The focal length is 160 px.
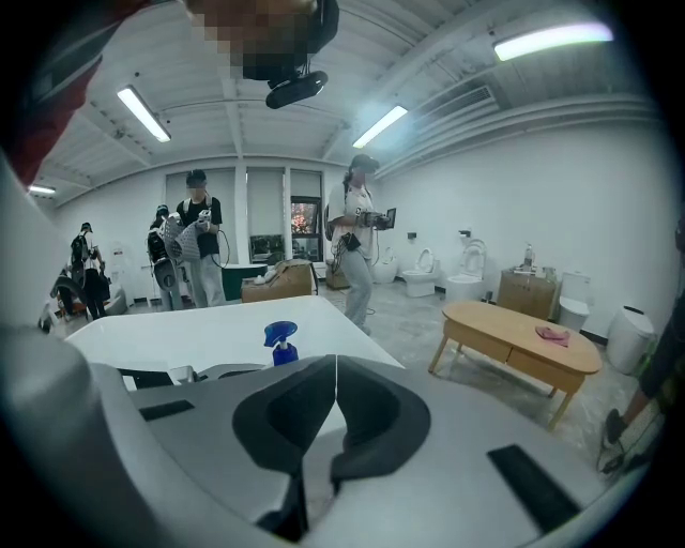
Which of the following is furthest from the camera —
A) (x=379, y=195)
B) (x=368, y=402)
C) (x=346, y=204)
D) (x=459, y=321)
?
(x=379, y=195)

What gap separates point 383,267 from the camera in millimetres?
3224

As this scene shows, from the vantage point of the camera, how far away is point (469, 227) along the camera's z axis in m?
2.03

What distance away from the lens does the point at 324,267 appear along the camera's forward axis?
364.9 cm

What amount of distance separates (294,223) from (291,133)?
1758 mm

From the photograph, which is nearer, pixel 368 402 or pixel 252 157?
pixel 368 402

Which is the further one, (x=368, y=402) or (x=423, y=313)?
(x=423, y=313)

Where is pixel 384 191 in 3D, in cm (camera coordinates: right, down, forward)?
(108.3, -205.6, 360.0)

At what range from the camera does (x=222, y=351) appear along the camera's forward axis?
1.392ft

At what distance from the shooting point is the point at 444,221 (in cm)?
240.5

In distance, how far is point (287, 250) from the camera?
3279 mm

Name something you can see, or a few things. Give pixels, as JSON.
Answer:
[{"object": "wooden table", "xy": [519, 334]}]

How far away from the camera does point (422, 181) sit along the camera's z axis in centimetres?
264.7

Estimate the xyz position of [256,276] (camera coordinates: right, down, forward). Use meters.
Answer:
(-1.336, 0.017, 2.416)

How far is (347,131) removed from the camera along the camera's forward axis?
1932mm

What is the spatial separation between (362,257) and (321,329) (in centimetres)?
79.1

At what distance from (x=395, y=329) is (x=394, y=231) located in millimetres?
2591

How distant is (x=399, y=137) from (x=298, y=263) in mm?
2866
